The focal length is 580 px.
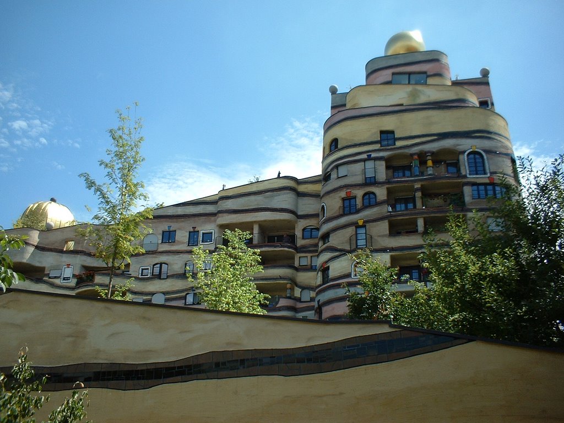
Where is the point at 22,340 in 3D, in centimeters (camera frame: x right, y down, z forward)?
(-518, 257, 1165)

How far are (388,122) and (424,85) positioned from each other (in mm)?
3726

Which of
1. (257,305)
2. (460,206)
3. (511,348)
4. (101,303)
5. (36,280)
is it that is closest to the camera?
(511,348)

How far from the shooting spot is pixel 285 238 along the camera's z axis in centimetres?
3491

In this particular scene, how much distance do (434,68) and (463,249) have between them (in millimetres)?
22556

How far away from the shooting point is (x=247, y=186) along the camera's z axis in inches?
1389

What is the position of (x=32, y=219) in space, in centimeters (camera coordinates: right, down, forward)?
(-1791, 57, 4191)

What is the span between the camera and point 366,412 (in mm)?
9938

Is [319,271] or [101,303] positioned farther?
[319,271]

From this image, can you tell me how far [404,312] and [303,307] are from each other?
1407cm

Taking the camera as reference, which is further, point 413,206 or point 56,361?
point 413,206

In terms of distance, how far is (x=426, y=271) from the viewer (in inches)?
1061

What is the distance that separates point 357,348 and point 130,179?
14.6 m

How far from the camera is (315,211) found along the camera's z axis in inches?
1348

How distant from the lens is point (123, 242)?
2164 centimetres

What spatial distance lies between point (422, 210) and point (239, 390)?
1971cm

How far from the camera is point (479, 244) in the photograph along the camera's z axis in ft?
55.1

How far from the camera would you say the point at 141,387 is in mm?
10875

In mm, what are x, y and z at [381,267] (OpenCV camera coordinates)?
(3370, 1885, 19656)

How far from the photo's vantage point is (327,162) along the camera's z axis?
32.3 metres

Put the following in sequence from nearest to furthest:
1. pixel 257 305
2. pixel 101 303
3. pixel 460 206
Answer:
pixel 101 303
pixel 257 305
pixel 460 206

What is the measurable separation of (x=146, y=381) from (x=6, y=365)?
2945 millimetres

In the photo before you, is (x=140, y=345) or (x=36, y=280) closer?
(x=140, y=345)
